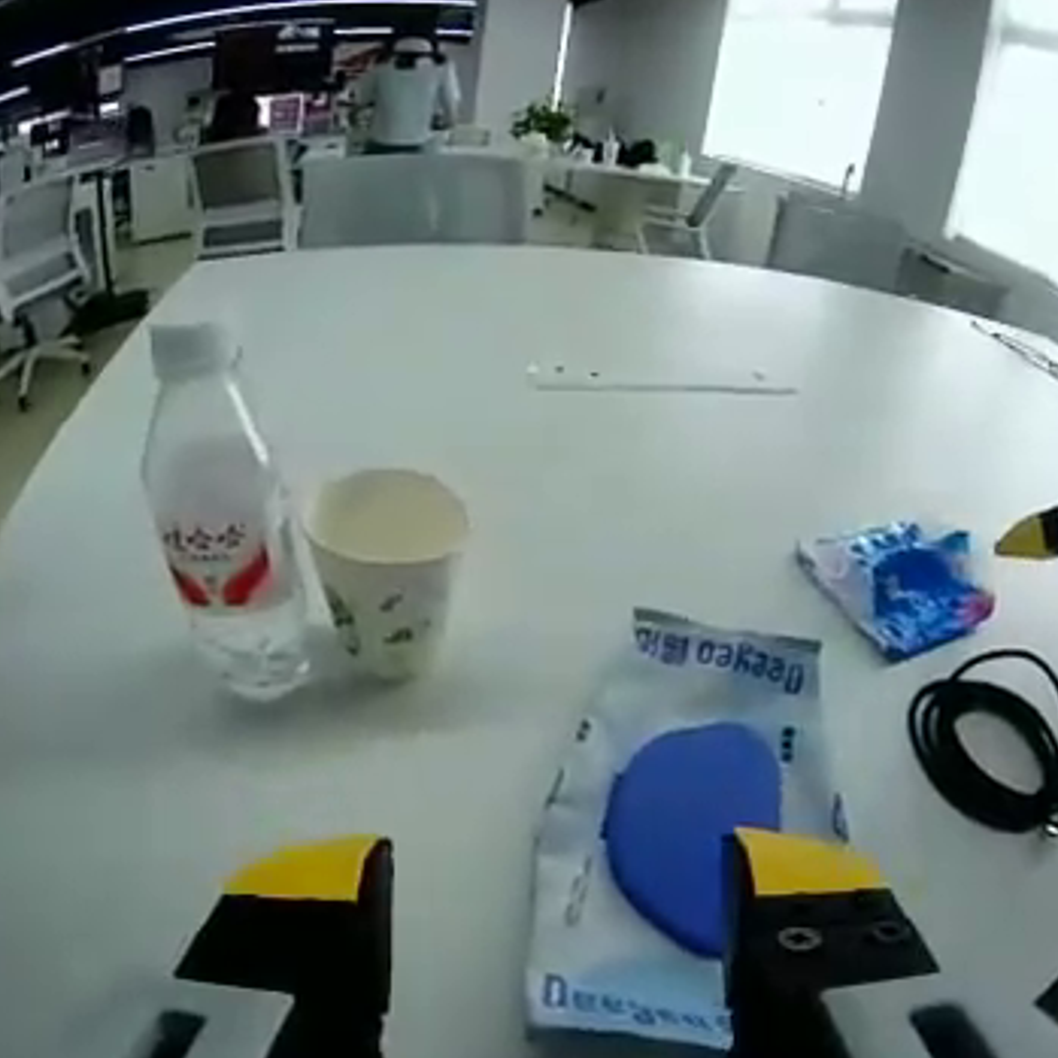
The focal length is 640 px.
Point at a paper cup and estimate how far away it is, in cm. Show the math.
Pixel: (389, 529)
Edges: (354, 661), (400, 470)
Size in pixels = √((400 - 354)² + (661 - 470)²) = 196 px
True size ≈ 9.1 cm
Depth = focal length × true size / size in pixels = 640 × 9.1 / 196 = 29.7 cm
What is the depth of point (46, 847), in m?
0.189
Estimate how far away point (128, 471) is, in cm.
40.0
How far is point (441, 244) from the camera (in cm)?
109.2
